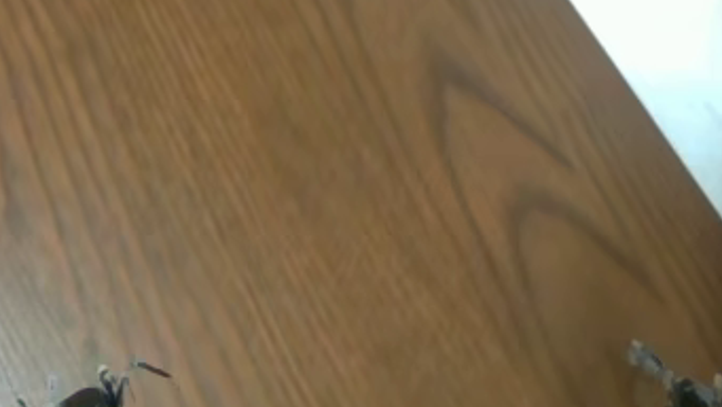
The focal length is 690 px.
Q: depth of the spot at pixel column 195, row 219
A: The spot at pixel column 195, row 219 sits about 14.5 in away.
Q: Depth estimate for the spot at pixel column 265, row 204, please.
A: Around 14.8 in.
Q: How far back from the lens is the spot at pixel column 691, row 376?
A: Roughly 15.1 in.
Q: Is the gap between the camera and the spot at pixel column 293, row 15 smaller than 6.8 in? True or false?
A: False
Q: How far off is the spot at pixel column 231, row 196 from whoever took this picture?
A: It's about 14.8 in away.
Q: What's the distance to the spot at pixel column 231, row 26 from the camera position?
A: 15.8 in, roughly.
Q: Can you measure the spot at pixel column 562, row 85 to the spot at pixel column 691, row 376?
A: Close to 7.3 in.
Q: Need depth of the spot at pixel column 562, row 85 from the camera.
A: Around 16.6 in.
